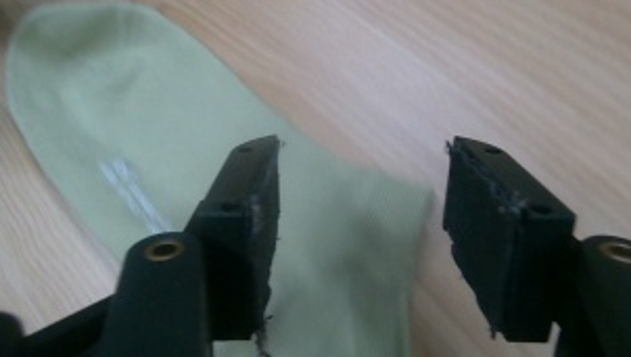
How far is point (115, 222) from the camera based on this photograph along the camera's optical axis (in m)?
0.154

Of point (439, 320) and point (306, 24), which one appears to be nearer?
point (439, 320)

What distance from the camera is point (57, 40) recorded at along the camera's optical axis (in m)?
0.181

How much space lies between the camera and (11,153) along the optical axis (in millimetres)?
178

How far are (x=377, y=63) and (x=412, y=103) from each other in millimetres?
23

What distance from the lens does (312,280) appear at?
14.0 cm

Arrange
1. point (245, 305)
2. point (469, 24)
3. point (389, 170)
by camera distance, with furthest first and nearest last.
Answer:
point (469, 24) > point (389, 170) > point (245, 305)

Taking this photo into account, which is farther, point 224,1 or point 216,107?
point 224,1

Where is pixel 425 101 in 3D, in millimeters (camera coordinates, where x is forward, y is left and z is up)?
(168, -41, 29)

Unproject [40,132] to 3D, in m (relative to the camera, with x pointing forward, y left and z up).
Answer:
(0.180, 0.110, 0.018)

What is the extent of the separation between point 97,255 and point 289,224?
68mm

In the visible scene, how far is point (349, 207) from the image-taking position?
154 mm

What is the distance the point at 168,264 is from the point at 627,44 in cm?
18.3

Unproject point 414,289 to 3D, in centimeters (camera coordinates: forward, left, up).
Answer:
(14.2, -3.1, -3.4)

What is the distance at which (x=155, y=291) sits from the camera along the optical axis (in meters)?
0.065

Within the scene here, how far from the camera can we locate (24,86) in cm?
18.5

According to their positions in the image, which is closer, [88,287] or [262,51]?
[88,287]

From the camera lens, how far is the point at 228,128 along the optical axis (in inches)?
6.74

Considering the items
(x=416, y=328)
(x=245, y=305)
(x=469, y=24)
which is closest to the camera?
(x=245, y=305)

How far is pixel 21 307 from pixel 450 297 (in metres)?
0.140

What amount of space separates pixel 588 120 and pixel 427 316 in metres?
0.090

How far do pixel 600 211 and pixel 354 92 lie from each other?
9.2cm

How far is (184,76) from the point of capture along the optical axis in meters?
0.184
